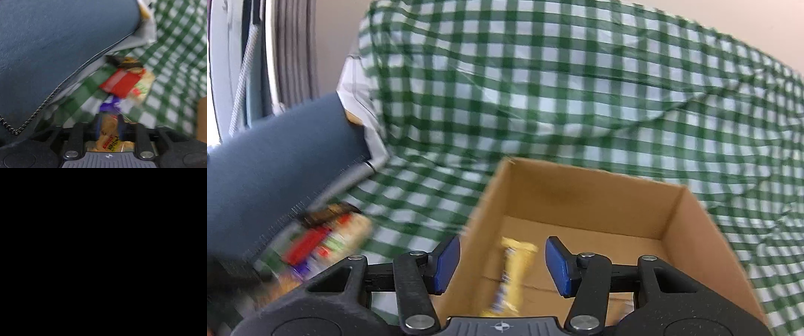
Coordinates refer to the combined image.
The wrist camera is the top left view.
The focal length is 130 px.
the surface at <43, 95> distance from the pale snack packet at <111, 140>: 10 cm.
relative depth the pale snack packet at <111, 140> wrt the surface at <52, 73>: -3 cm.
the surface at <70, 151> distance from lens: 6 cm.
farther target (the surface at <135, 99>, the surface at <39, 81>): The surface at <135, 99>.
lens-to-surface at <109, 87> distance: 23 cm.
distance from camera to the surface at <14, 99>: 11 cm.
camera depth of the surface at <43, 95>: 16 cm.
